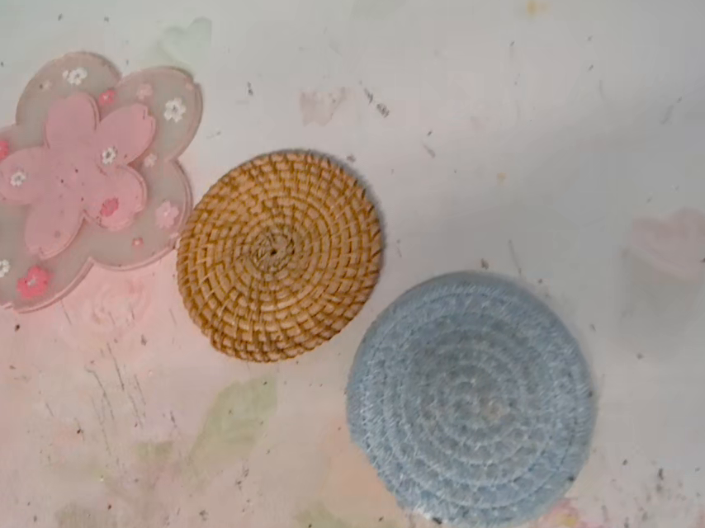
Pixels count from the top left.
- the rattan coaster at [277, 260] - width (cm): 11.1
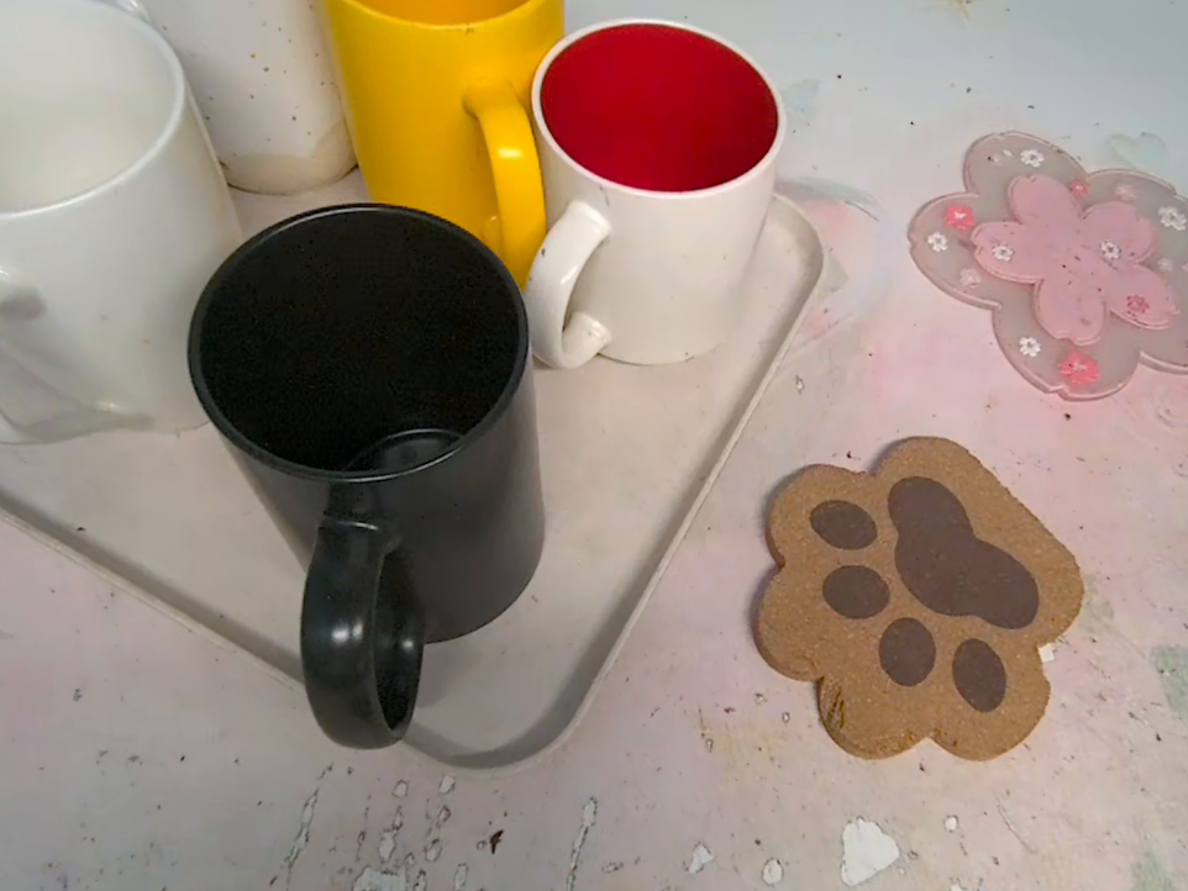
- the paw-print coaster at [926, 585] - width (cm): 12.0
